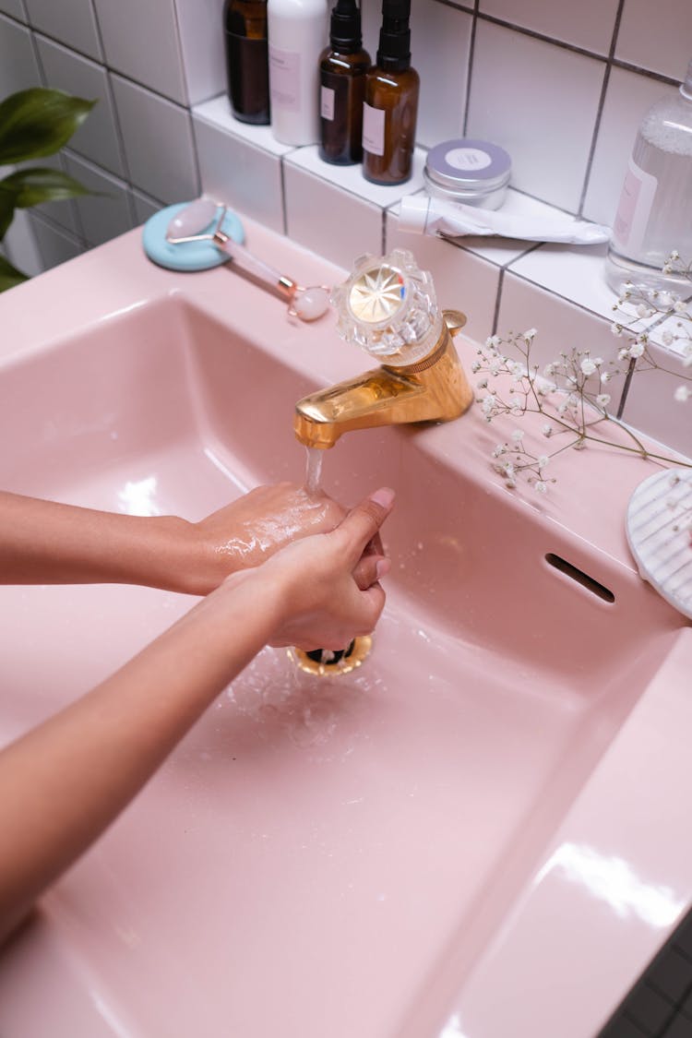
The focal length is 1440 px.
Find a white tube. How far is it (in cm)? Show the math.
Position in the image: (492, 222)
Edge pixels: (399, 214), (608, 234)
Span in the image = √((608 - 399)² + (234 - 214)²) = 210 px
Actual span ≈ 14.2 cm
Distance from the camera = focal length · actual span / span in the image = 1440 · 14.2 / 210 = 97.4 cm
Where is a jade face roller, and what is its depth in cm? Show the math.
Position in the image: (244, 258)
Edge pixels: (176, 213), (324, 313)
Span in the image = √((324 - 176)² + (313 - 213)²) = 179 px
Actual span ≈ 13.4 cm
Distance from the camera = focal length · actual span / span in the image = 1440 · 13.4 / 179 = 107.8 cm
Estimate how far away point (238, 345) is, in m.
1.05
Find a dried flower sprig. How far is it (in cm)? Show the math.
Position in the image: (550, 400)
Edge pixels: (473, 363), (670, 461)
Span in the image = √((670 - 473)² + (461 - 363)²) = 220 px
Actual span ≈ 14.7 cm
Distance from the camera = focal length · actual span / span in the image = 1440 · 14.7 / 220 = 96.2 cm
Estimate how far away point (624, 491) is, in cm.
92.7
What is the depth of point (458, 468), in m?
0.95
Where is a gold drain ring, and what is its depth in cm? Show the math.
Position in the image: (332, 663)
Edge pixels: (296, 664), (369, 650)
Span in the image = √((369 - 296)² + (664 - 650)²) = 74 px
Actual span ≈ 5.2 cm
Distance from the camera = focal length · actual span / span in the image = 1440 · 5.2 / 74 = 101.2 cm
